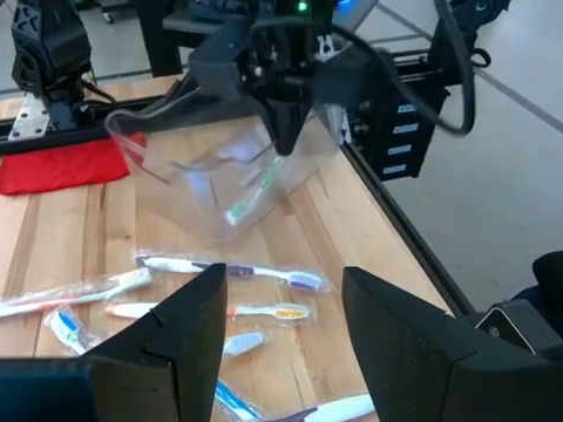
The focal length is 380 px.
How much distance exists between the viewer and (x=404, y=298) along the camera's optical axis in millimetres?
85

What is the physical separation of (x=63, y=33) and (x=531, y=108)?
2462 millimetres

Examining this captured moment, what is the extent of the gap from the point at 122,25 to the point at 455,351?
385.6 cm

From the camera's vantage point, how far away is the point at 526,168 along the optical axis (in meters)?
1.848

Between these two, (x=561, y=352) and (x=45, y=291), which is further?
(x=45, y=291)

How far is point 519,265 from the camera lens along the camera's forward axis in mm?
1447

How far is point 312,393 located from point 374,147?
485 millimetres

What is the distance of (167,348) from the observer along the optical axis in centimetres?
6.0

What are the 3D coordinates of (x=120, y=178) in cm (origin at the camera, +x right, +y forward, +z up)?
(-20.7, 47.1, 4.1)

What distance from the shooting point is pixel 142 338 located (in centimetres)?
6.3

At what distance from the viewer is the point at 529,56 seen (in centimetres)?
269.2

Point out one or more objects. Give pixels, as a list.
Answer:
- see-through plastic bin [212,164]

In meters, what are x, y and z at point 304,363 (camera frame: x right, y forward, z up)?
(0.018, 0.309, -0.124)

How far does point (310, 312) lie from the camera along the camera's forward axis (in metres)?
0.343

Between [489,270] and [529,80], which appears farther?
[529,80]

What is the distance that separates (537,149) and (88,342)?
86.80 inches

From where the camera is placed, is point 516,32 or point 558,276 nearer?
point 558,276

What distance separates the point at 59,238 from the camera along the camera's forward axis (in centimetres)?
39.8
